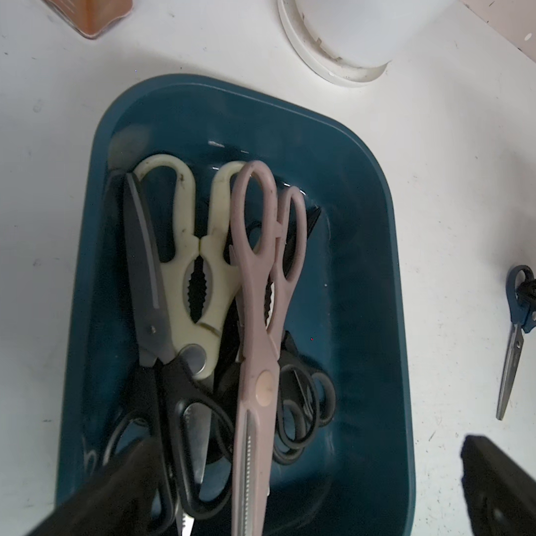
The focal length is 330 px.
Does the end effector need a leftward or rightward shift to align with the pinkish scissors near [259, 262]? left
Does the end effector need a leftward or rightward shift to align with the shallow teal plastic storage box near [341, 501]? right
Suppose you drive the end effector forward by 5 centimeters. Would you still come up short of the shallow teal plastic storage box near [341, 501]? yes
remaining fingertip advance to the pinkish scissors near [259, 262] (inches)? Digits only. 4
